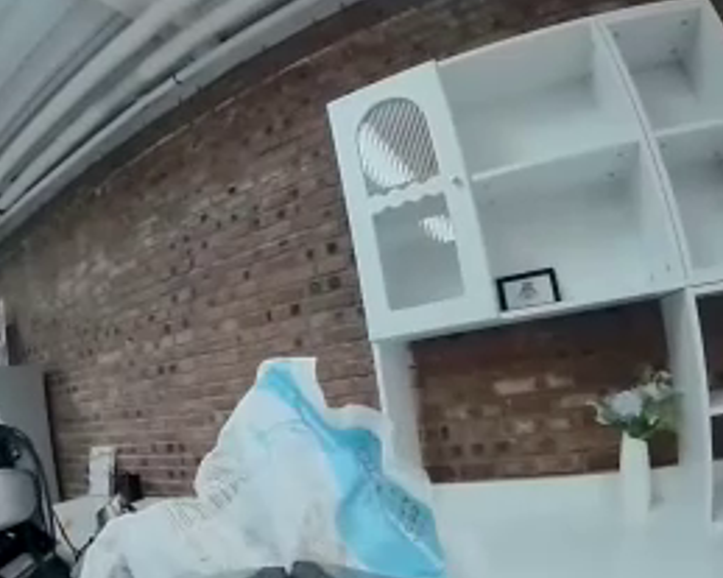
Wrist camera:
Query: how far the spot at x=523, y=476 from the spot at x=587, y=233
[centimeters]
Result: Roughly 67.9 centimeters.
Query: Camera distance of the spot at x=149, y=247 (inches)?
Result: Roughly 69.3 inches.
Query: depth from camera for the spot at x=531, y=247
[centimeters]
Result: Roughly 111.4 centimeters.
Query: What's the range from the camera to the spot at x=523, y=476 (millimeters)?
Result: Roughly 1100 millimeters.
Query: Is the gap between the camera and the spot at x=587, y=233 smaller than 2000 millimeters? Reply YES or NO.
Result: YES.
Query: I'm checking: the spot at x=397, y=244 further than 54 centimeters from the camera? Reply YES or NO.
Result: YES.
